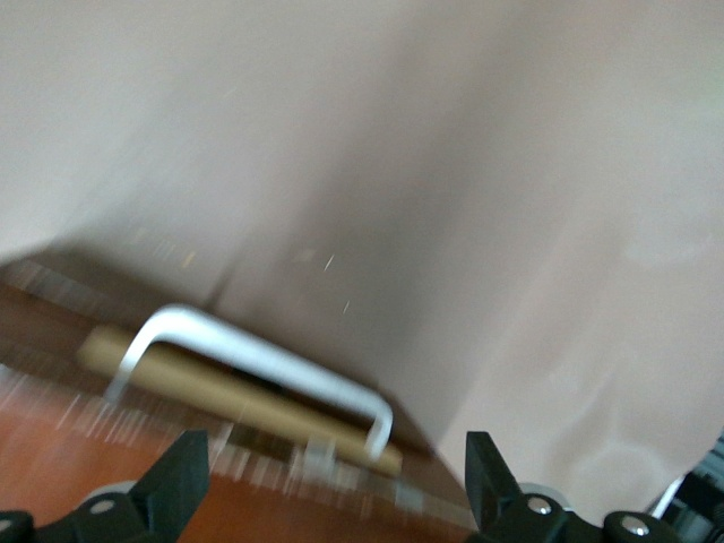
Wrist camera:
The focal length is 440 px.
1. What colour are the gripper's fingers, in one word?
Black
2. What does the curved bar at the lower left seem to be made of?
Metal
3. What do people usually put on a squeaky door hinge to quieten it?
Oil or lubricant
4. what depth is the thin pale wood strip at <227, 390> at
0.242m
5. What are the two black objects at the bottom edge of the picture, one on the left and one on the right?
Gripper fingers
